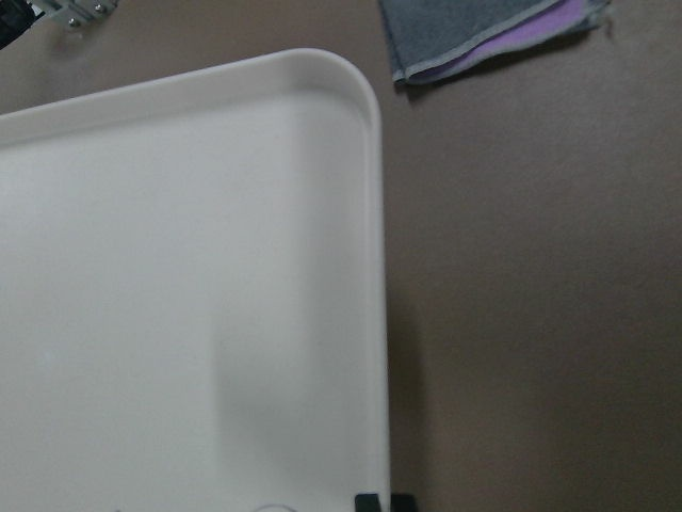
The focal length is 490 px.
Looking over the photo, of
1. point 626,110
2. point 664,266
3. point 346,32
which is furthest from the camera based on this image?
point 346,32

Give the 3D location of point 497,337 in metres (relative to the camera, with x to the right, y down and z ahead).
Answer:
(0.079, 0.043, 0.252)

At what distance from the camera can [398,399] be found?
266 mm

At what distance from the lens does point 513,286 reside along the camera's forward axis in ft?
0.83

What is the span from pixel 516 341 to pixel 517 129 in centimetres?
11.5

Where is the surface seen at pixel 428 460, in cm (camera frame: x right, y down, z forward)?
(4.4, 10.6, 25.3)

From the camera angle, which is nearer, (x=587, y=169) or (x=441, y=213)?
(x=587, y=169)

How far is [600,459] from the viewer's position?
22.2cm

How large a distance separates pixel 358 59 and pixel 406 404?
0.22 m

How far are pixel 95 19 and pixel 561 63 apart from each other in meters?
0.41

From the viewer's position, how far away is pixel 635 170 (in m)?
0.24

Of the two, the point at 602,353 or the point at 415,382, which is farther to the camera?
the point at 415,382

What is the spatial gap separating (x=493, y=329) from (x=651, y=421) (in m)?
0.08

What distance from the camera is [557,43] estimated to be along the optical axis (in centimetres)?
27.1

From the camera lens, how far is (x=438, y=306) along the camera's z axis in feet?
0.88

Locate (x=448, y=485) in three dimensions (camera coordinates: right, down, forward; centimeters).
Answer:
(5.3, 11.6, 24.7)

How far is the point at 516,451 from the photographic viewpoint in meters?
0.24

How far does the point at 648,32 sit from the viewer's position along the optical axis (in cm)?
25.3

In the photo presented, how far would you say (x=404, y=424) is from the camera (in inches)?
10.29

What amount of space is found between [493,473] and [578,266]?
109 millimetres

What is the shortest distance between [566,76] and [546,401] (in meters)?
0.17

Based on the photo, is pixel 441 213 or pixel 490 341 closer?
pixel 490 341

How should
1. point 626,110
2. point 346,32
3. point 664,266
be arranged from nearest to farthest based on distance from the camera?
point 664,266
point 626,110
point 346,32
